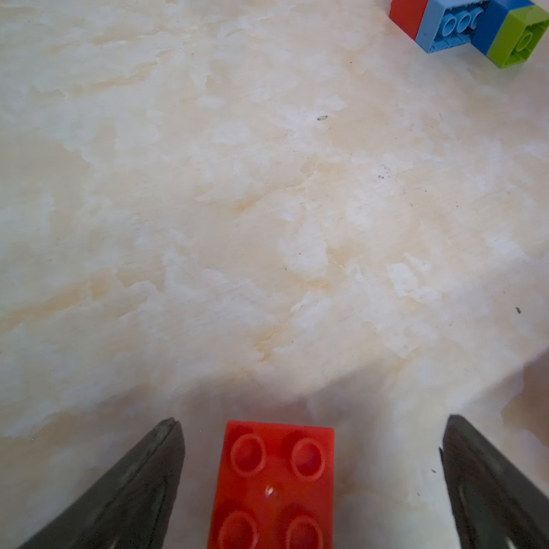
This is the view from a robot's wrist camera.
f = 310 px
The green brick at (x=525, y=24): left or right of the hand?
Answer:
Right
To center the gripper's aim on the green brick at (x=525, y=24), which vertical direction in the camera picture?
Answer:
Up
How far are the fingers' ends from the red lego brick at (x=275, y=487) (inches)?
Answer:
0.6 inches
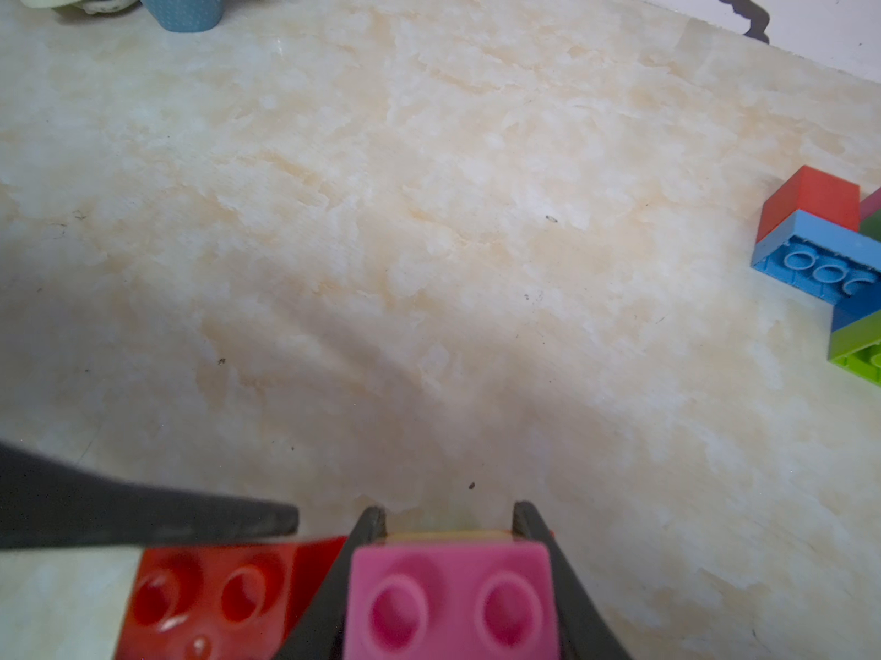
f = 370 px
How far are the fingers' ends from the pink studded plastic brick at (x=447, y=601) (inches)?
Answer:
1.6 inches
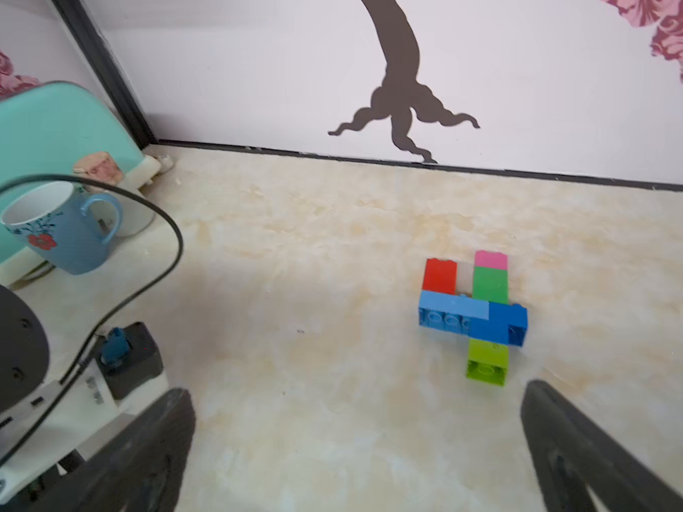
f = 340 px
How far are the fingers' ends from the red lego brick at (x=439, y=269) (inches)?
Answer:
10.8 inches
